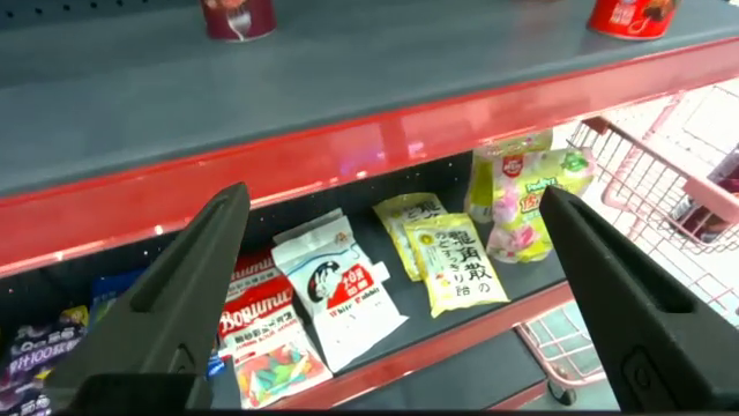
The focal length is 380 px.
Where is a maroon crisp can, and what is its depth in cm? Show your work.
Pixel: (239, 19)
Opposite edges: (206, 20), (275, 20)
Size in the image = 275 - 206 = 69 px
Physical size: about 6.1 cm
Depth = focal length * physical size / size in the image = 380 * 6.1 / 69 = 33.6 cm
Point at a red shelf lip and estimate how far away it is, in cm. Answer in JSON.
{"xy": [73, 220], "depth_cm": 21.2}
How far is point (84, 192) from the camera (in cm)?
21.0
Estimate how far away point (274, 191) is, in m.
0.243
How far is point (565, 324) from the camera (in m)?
1.116
